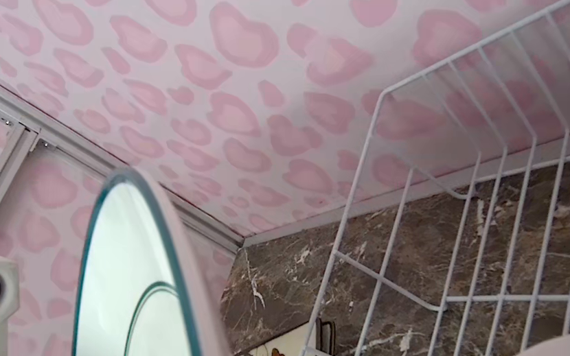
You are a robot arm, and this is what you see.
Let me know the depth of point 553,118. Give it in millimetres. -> Roughly 429 mm
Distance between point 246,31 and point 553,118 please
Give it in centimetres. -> Roughly 28.6 cm
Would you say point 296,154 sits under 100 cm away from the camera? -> Yes
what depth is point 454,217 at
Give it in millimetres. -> Roughly 472 mm
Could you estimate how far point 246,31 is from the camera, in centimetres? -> Roughly 47.5 cm
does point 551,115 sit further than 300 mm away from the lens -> Yes
